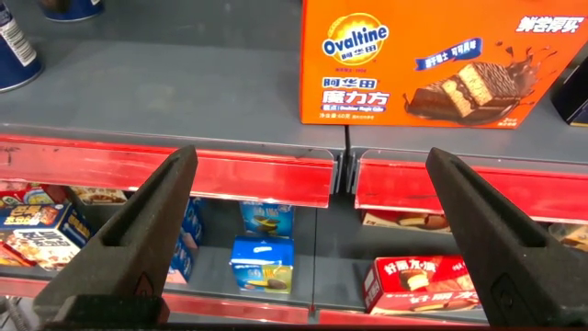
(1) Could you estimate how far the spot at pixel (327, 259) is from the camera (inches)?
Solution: 23.2 in
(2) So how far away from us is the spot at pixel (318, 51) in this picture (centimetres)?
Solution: 19.6 cm
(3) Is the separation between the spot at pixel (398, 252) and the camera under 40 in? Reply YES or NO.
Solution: YES
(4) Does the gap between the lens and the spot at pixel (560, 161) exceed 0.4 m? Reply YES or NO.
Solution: NO
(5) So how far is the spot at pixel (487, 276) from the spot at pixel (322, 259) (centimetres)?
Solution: 52.4 cm
